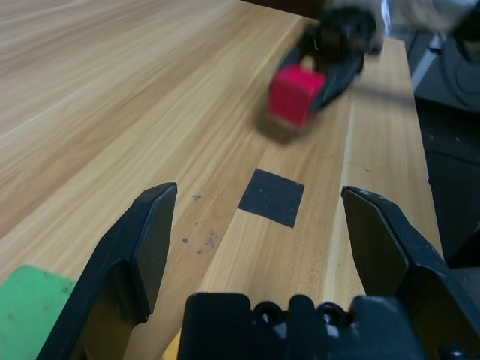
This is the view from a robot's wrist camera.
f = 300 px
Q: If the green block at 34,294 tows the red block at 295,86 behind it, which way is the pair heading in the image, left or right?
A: Left.
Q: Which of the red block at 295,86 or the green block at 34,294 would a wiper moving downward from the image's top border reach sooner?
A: The red block.
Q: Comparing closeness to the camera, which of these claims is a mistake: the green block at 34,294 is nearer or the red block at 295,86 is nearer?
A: The red block is nearer.
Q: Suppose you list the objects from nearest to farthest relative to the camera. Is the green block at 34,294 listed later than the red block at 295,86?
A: No.
